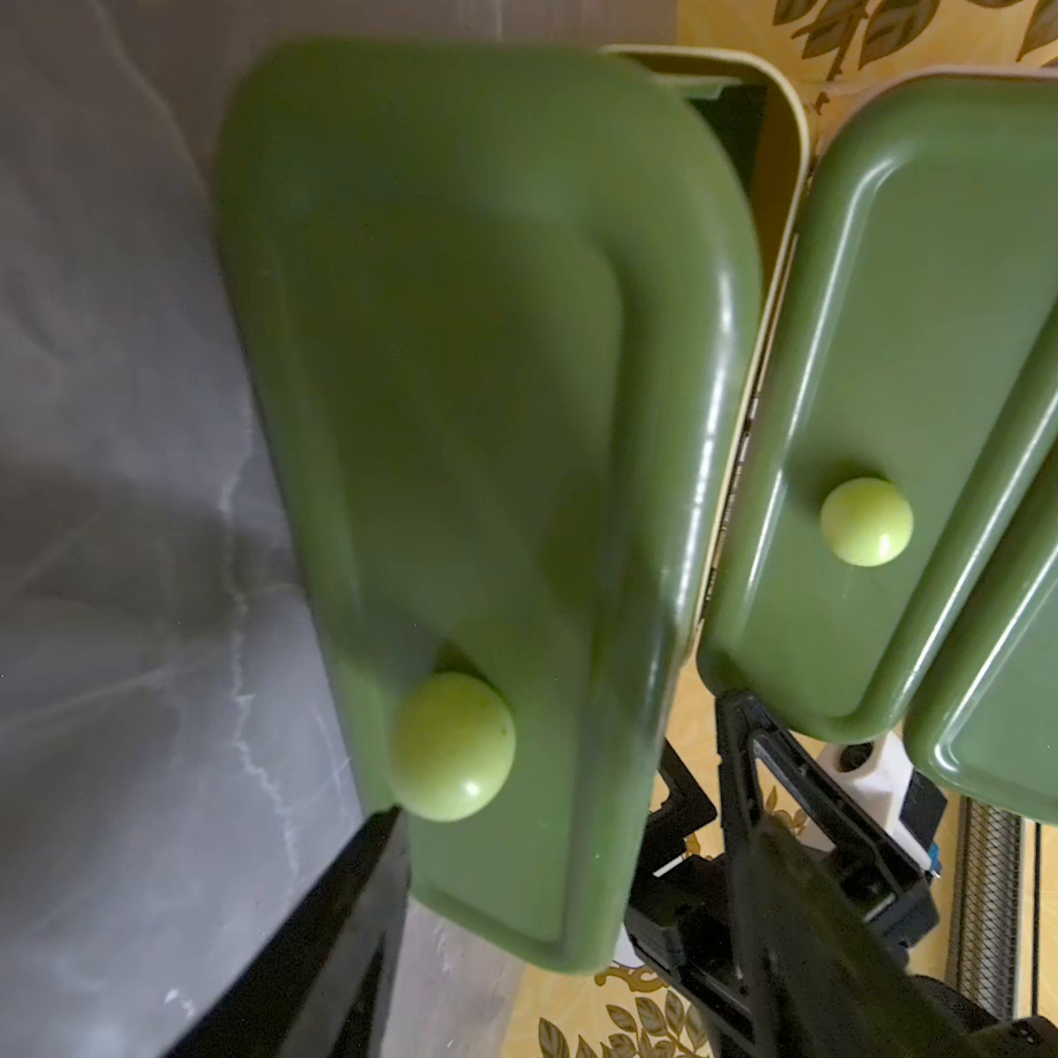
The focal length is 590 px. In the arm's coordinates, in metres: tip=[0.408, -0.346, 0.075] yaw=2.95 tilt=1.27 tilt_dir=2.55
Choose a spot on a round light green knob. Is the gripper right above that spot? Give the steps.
Round light green knob: pixel (450, 746)
Where the gripper would land: (450, 801)
Error right in the image ~ 0.006 m
Error up in the image ~ 0.006 m
Image right, in the arm's axes = (cos(yaw), sin(yaw)) = (cos(2.95), sin(2.95)) = (-0.982, 0.190)
Image up, in the arm's axes = (-sin(yaw), cos(yaw)) = (-0.190, -0.982)
Move = error right * image right + error up * image up = 0.006 * (-0.982, 0.190) + 0.006 * (-0.190, -0.982) = (-0.007, -0.005) m
Goal = tip + move = (0.408, -0.346) + (-0.007, -0.005) = (0.401, -0.351) m
Length of the move = sqrt((-0.007)**2 + (-0.005)**2) = 0.009 m
Lined up (within 0.02 m)? 0.009 < 0.02, so yes
